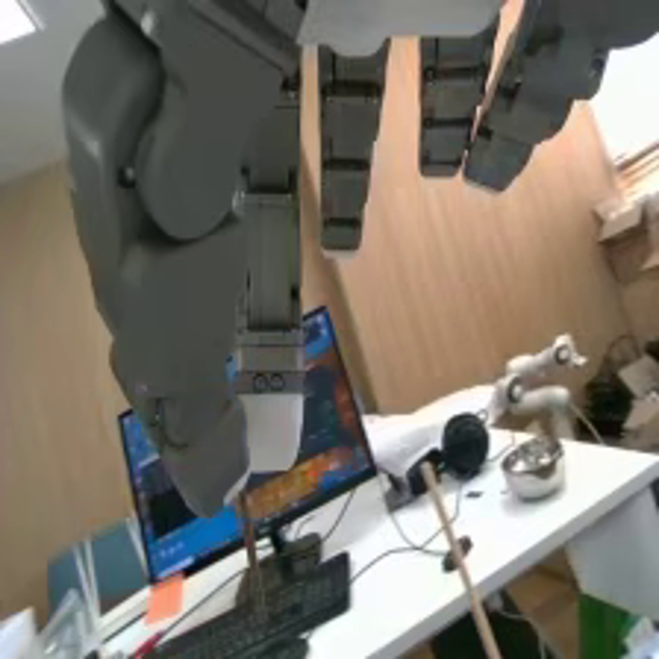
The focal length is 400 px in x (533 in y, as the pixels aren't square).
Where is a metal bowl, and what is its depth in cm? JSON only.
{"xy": [536, 469], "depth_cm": 68.4}
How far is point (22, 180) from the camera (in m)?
2.52
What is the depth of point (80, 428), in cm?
245.3
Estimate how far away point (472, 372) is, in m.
2.57
